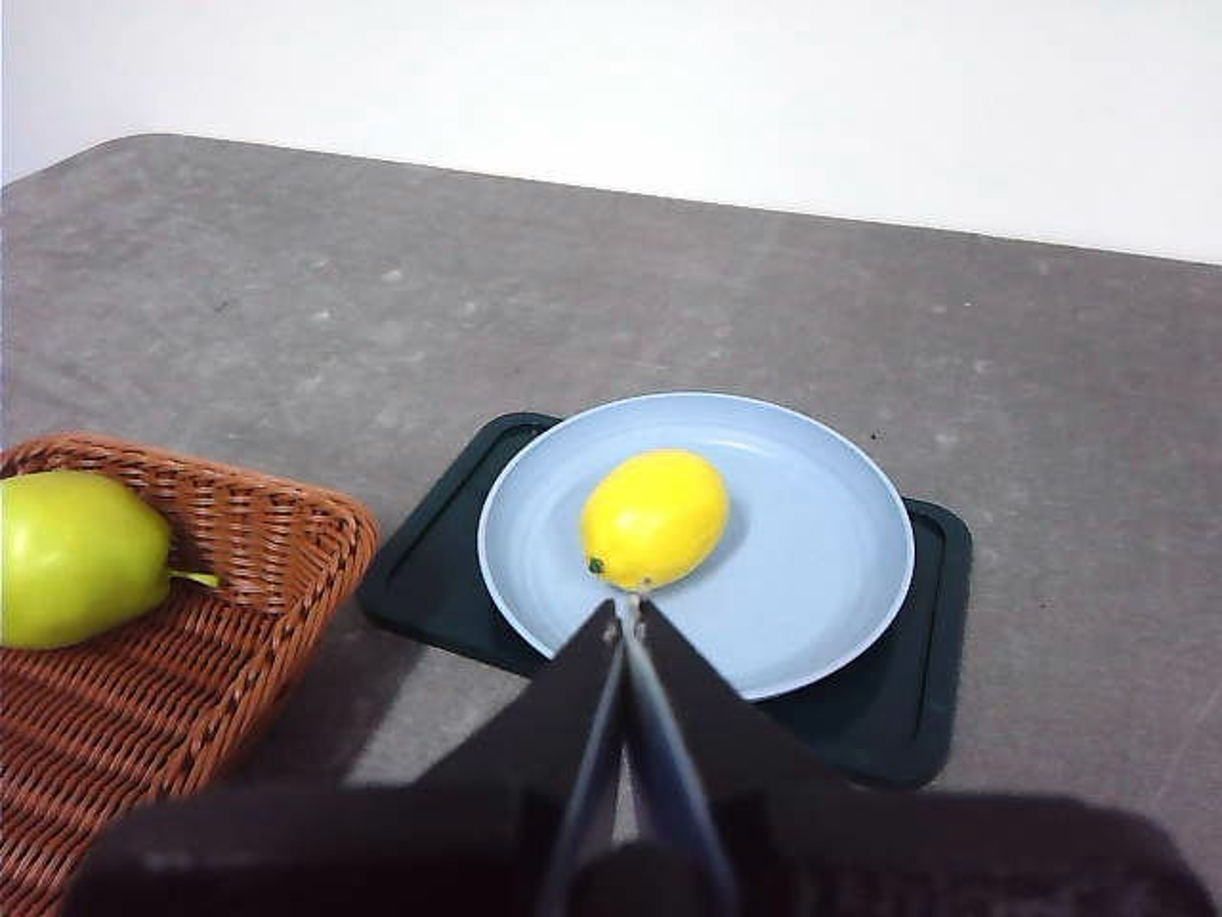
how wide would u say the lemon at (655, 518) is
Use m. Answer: Roughly 0.071 meters.
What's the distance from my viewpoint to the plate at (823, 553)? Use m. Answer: Roughly 0.403 meters.
